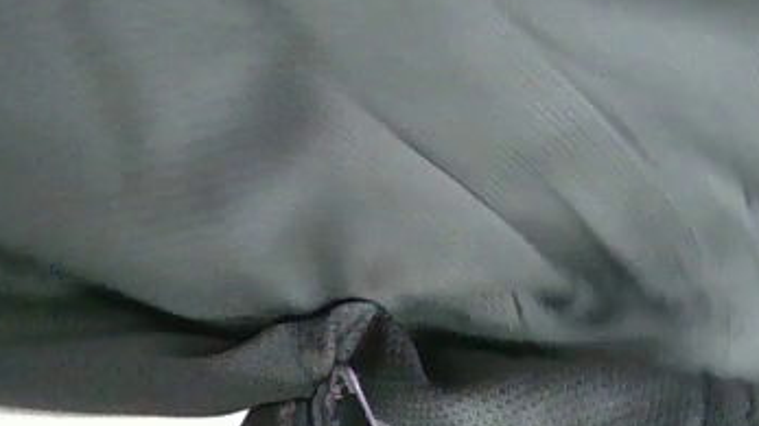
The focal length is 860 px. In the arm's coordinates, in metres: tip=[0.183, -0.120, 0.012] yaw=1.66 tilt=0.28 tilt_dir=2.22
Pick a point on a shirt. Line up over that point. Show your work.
Shirt: pixel (252, 84)
Spot straight below the gripper: (300, 353)
Offset right in the image ≈ -0.005 m
Offset up in the image ≈ 0.054 m
Image right, in the arm's axes = (cos(yaw), sin(yaw)) = (cos(1.66), sin(1.66)) = (-0.089, 0.996)
Image up, in the arm's axes = (-sin(yaw), cos(yaw)) = (-0.996, -0.089)
Move = offset right × image right + offset up × image up = -0.005 × (-0.089, 0.996) + 0.054 × (-0.996, -0.089) = (-0.053, -0.010) m
Target = tip + move = (0.183, -0.120) + (-0.053, -0.010) = (0.130, -0.130) m
Length of the move = √((-0.053)² + (-0.010)²) = 0.054 m
Lined up before the move (within 0.02 m)? 0.054 ≥ 0.02, so no
